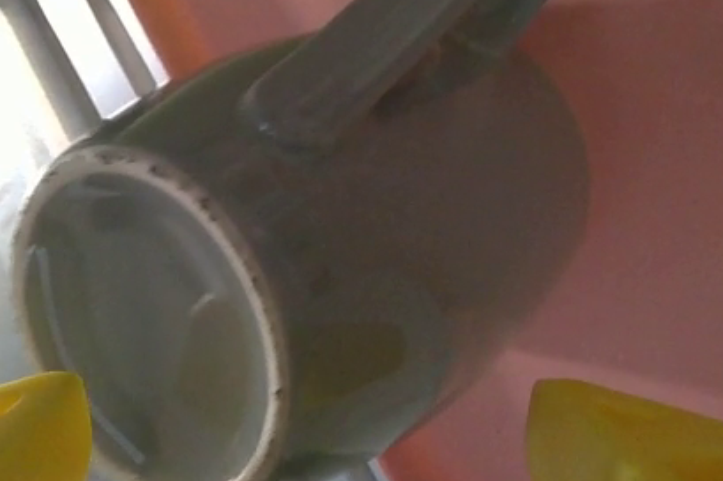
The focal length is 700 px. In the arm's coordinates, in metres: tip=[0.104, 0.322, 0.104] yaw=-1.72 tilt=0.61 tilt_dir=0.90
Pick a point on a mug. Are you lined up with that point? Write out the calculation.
Mug: at (281, 259)
Spot straight below the gripper: (308, 410)
Offset right in the picture ≈ 0.001 m
Offset up in the picture ≈ 0.022 m
Picture right, in the arm's axes = (cos(yaw), sin(yaw)) = (cos(-1.72), sin(-1.72)) = (-0.149, -0.989)
Picture up, in the arm's axes = (-sin(yaw), cos(yaw)) = (0.989, -0.149)
Move = offset right × picture right + offset up × picture up = 0.001 × (-0.149, -0.989) + 0.022 × (0.989, -0.149) = (0.022, -0.004) m
Target = tip + move = (0.104, 0.322) + (0.022, -0.004) = (0.126, 0.318) m
Distance to move = √(0.022² + (-0.004)²) = 0.022 m
Lined up (within 0.02 m)? 0.022 ≥ 0.02, so no
